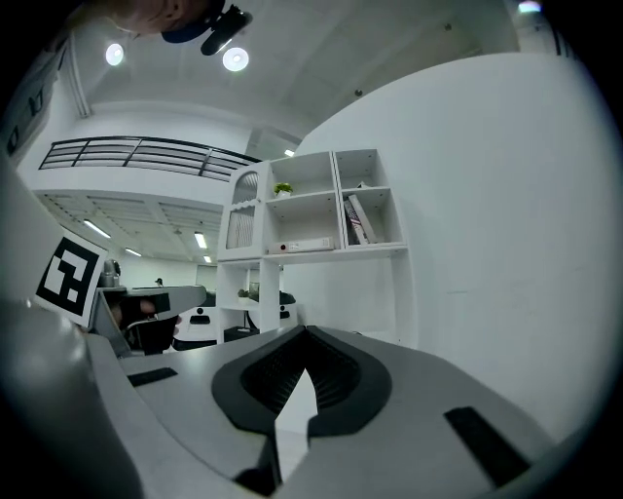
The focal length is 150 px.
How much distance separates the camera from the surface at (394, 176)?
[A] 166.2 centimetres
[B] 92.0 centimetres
B
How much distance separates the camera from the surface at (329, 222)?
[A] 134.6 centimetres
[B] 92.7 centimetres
B
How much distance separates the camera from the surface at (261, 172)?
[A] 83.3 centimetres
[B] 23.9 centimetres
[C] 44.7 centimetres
A
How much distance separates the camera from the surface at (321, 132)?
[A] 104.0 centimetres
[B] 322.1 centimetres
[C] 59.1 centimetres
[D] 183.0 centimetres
D
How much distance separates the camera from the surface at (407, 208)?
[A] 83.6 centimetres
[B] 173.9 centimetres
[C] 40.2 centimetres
A
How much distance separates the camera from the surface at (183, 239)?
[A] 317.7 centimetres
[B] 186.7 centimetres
A
